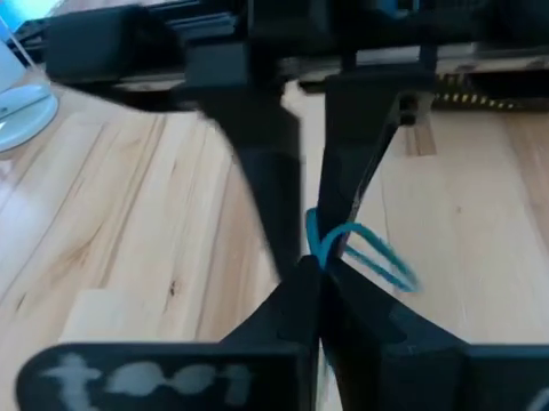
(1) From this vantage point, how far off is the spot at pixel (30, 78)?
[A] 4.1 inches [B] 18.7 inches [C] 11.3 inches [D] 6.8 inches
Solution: [B] 18.7 inches
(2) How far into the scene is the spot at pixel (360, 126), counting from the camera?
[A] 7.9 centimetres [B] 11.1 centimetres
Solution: [B] 11.1 centimetres
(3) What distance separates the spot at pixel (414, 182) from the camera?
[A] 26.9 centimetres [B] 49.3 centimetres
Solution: [A] 26.9 centimetres
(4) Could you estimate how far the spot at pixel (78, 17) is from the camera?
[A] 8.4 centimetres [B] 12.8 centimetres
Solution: [B] 12.8 centimetres
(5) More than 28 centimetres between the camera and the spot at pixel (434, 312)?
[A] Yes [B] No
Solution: [B] No
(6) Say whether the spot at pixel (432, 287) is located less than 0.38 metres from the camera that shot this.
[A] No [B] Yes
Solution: [B] Yes
